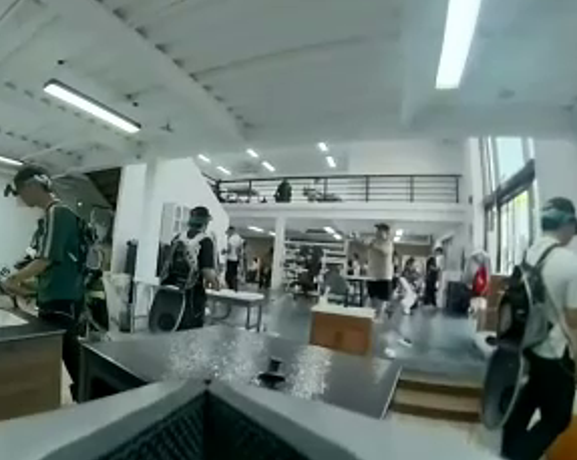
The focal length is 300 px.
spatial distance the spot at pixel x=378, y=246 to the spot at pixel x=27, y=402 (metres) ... 4.3
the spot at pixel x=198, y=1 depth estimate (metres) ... 1.6
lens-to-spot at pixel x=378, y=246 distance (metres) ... 4.4
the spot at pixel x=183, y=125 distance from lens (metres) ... 3.4
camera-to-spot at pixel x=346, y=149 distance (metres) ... 4.6
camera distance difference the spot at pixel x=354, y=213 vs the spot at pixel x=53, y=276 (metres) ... 3.3
